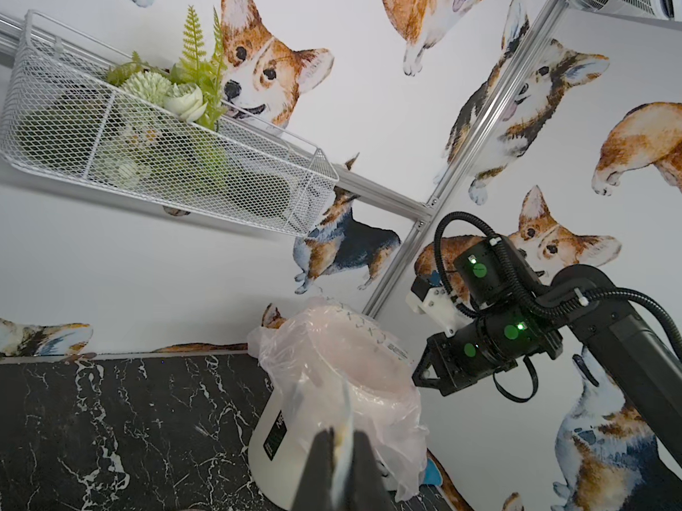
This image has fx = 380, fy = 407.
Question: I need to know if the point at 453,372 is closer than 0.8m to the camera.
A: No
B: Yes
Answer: B

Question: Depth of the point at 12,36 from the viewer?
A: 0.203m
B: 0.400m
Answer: B

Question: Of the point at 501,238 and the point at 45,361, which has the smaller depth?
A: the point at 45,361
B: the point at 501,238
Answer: B

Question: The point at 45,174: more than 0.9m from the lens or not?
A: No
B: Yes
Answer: A

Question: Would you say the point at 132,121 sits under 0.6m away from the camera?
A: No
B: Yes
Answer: B

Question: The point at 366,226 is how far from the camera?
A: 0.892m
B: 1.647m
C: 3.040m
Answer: A

